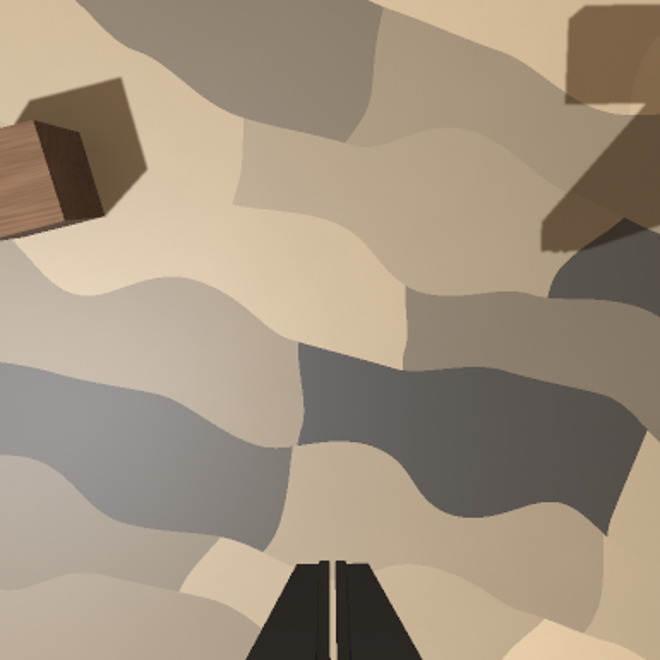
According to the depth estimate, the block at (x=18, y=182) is 17.8 cm from the camera.
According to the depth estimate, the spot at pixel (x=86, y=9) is 20.4 cm from the camera.
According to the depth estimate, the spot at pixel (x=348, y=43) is 20.8 cm from the camera.
